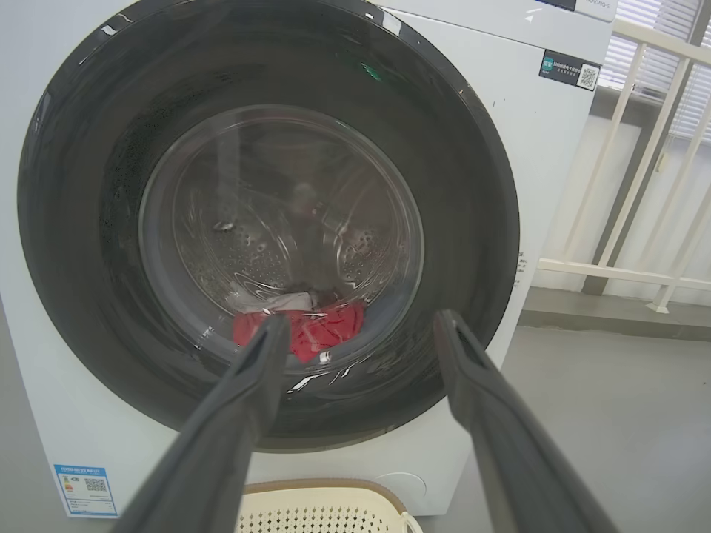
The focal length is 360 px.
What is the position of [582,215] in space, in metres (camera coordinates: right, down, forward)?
(0.887, -0.199, 1.367)

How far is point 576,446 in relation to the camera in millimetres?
830

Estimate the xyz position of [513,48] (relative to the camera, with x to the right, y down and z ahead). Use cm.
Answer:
(15.2, -20.9, 34.3)

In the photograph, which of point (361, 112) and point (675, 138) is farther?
point (675, 138)

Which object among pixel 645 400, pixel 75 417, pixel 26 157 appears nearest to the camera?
pixel 26 157

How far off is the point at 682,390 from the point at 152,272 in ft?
5.214

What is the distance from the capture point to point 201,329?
1.498ft

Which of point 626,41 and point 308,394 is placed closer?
point 308,394

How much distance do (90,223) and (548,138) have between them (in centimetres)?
46.4

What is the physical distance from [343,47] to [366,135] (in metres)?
0.080

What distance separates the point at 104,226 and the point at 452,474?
0.543 meters

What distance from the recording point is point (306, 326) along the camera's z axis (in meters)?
0.479

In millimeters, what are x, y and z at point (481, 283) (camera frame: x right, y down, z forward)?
(140, 19, 392)

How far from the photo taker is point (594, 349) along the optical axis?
1.303 metres

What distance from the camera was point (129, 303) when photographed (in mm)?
404

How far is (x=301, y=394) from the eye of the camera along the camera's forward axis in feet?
1.483

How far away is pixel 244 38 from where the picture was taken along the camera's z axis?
30.6 cm

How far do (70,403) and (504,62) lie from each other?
2.013ft

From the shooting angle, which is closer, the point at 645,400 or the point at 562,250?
the point at 645,400

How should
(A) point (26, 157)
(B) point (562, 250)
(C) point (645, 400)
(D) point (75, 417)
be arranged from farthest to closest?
(B) point (562, 250) → (C) point (645, 400) → (D) point (75, 417) → (A) point (26, 157)

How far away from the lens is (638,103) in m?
1.234

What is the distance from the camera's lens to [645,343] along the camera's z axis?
140.5 cm

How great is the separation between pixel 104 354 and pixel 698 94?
1.854 m
